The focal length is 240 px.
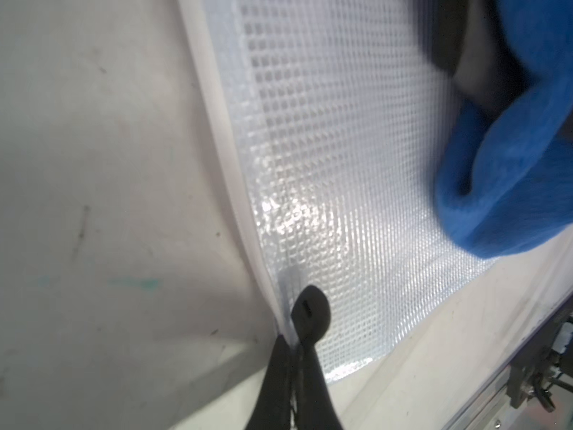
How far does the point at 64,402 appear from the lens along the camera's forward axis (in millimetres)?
70

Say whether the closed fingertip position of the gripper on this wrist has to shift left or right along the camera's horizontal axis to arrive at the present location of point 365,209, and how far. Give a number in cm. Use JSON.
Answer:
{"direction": "right", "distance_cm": 2.5}

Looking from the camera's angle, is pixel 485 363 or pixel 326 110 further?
pixel 485 363

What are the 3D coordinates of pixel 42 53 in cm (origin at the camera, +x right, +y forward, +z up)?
(-5.0, 5.1, 3.1)

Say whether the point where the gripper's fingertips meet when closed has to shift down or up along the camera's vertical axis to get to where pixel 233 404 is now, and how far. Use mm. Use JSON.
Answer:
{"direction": "down", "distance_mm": 21}

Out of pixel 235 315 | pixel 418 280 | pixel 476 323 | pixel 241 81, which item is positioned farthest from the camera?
pixel 476 323

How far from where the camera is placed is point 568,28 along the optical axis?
0.06 metres

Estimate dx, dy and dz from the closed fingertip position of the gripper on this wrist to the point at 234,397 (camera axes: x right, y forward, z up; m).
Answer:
(-0.025, 0.000, -0.018)

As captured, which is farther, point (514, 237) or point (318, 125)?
point (514, 237)

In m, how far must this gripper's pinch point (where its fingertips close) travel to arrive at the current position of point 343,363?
0.03

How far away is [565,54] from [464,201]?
0.161 ft

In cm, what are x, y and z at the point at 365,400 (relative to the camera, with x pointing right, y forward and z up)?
(4.6, 13.8, -10.0)

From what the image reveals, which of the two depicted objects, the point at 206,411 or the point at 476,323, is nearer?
the point at 206,411

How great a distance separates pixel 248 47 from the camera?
59 mm

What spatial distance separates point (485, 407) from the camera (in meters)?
0.25

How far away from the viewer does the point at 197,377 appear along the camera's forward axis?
8.7cm

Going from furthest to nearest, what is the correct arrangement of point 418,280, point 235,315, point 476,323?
point 476,323 > point 418,280 > point 235,315

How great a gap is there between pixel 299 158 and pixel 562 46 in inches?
3.30

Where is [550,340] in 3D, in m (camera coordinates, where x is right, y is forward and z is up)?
(0.328, 0.283, -0.146)

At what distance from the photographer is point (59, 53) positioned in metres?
0.05

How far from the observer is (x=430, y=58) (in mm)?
82

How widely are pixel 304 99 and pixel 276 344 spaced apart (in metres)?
0.08

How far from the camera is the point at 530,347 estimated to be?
0.26 m

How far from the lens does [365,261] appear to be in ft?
0.33

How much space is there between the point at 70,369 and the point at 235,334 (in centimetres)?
4.5

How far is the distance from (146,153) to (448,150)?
0.11m
